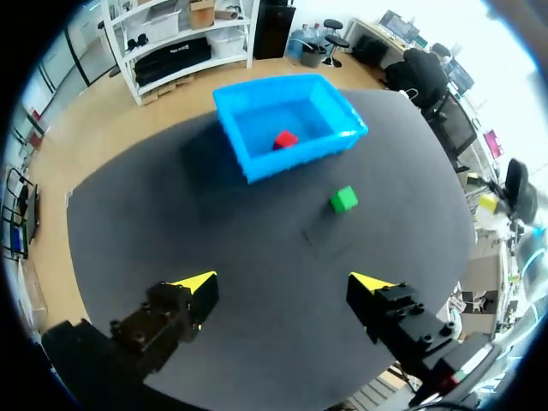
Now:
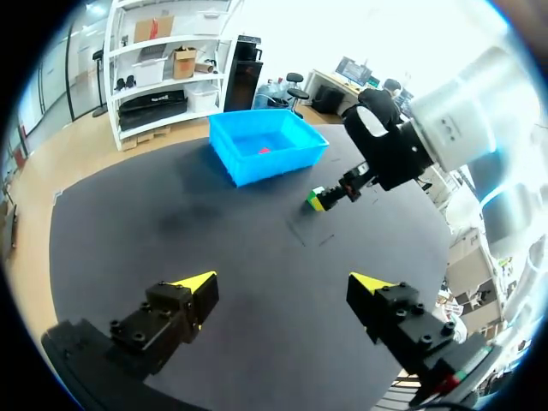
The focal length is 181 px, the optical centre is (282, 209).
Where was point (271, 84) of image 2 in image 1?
[306, 29]
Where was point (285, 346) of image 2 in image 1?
[278, 344]
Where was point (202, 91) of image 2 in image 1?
[227, 36]
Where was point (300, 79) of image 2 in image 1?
[340, 26]
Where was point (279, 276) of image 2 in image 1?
[283, 286]
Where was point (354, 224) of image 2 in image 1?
[374, 230]
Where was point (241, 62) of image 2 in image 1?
[270, 7]
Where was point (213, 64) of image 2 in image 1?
[237, 10]
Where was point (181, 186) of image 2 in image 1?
[189, 180]
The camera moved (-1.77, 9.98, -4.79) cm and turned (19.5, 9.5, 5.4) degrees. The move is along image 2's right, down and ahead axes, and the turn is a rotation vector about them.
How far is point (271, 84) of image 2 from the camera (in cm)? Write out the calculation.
Same point in image 1: (306, 29)
Lens distortion: too large to triangulate
Estimated depth ~ 182.7 cm
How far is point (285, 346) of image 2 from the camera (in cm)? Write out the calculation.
Same point in image 1: (278, 344)
Lens distortion: too large to triangulate
Estimated depth ~ 19.1 cm
